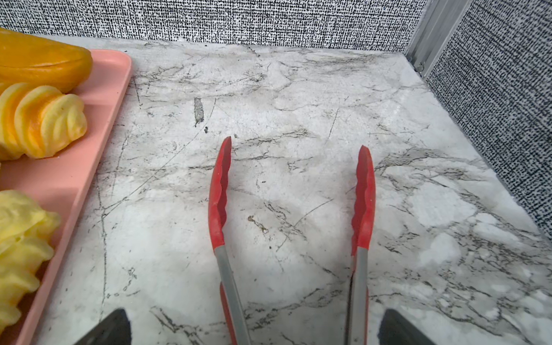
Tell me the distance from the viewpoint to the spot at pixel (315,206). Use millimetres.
About 213 millimetres
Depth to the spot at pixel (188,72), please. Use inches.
About 12.4 inches
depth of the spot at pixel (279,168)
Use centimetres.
About 23.5 centimetres
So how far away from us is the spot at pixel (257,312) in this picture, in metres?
About 0.157 metres
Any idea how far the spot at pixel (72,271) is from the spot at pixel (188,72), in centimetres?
About 23.9 centimetres
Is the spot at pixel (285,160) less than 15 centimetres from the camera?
Nope
